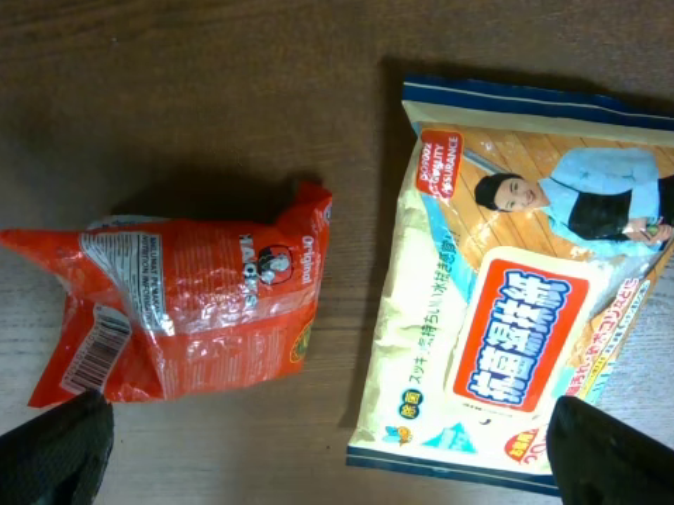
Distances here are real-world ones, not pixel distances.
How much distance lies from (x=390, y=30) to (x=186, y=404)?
9.93 inches

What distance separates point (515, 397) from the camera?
23.8cm

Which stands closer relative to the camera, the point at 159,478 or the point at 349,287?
the point at 349,287

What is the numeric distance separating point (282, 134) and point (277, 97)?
0.017 m

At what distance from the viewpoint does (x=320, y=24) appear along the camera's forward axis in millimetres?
197

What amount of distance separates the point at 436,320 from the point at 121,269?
151 mm

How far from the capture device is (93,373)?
0.693ft

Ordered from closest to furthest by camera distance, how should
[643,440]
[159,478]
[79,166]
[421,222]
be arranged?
1. [643,440]
2. [421,222]
3. [79,166]
4. [159,478]

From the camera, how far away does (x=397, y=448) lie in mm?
276

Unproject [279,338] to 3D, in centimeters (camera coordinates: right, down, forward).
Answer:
(-2.8, 4.1, 21.8)

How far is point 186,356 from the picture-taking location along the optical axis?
205 mm

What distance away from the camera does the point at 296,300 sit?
0.210 m

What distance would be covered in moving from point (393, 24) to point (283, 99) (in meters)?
0.058

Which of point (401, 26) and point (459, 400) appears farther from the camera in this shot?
point (459, 400)

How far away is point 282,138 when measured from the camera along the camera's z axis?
8.62 inches

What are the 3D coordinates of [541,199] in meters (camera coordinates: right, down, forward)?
(0.083, -0.022, 0.187)

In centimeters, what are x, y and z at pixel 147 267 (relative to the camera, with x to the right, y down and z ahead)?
(-7.8, 0.6, 18.6)

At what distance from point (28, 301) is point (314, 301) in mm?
181

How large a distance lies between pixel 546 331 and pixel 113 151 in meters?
0.230

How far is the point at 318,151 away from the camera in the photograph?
22.1 cm

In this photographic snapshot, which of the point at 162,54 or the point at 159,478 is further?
the point at 159,478

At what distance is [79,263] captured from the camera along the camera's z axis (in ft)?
0.644

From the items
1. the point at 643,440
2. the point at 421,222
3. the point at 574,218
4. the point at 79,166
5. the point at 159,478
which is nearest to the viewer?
the point at 643,440
